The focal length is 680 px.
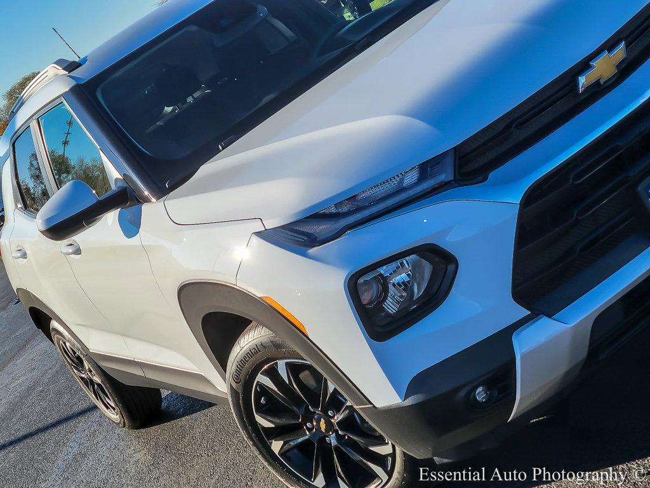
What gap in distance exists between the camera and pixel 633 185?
6.57 feet

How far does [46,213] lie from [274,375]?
1.08m

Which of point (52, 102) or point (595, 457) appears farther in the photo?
point (52, 102)

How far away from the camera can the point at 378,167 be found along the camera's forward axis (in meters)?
1.86

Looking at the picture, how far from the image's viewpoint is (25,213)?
3.81 meters

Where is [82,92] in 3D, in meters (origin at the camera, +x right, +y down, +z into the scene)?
(-1.04, -0.65, 2.90)

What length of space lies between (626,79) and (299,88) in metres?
1.25

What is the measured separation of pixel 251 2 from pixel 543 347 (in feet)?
7.52

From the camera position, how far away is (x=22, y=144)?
376cm

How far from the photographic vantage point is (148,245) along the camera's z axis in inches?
97.2

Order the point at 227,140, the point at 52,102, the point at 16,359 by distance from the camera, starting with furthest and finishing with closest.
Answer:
the point at 16,359 > the point at 52,102 > the point at 227,140

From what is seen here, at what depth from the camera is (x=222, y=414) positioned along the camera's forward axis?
12.4 ft

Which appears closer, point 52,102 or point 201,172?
point 201,172

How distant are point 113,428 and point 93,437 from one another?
0.41 ft

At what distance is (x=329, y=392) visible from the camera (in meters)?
2.27

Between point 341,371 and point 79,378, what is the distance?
2836 mm

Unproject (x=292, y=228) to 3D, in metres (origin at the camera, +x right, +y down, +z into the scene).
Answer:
(-0.09, -0.04, 1.94)

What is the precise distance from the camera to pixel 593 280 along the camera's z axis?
1939 mm

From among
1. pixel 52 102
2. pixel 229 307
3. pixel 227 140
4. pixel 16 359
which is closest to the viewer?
pixel 229 307

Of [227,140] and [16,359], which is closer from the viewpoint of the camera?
[227,140]

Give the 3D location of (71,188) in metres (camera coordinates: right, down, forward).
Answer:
(-0.99, -0.22, 2.63)

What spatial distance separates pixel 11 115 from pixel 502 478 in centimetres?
321

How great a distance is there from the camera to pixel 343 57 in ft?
9.29
